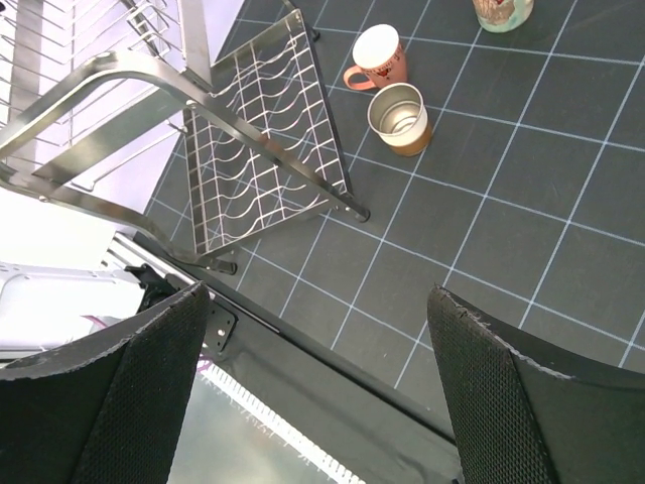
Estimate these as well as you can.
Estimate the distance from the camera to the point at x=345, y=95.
About 68.2 cm

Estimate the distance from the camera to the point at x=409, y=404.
About 52.1 cm

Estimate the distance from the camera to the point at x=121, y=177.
About 81.7 cm

